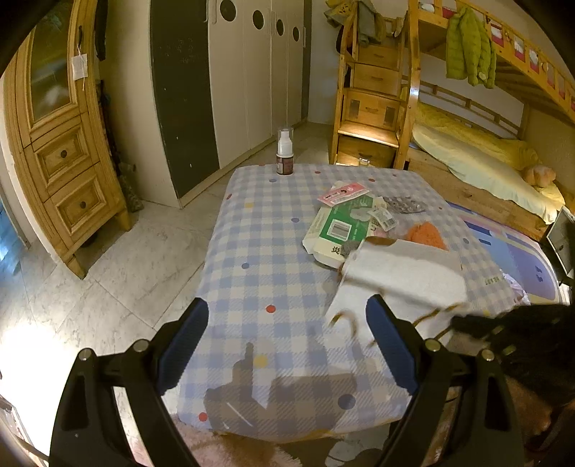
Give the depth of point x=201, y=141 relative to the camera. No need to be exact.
106cm
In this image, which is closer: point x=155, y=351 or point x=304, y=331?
point x=155, y=351
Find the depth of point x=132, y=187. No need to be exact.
109cm
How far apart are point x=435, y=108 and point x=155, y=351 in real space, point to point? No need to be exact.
286cm
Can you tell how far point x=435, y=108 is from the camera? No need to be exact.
173cm
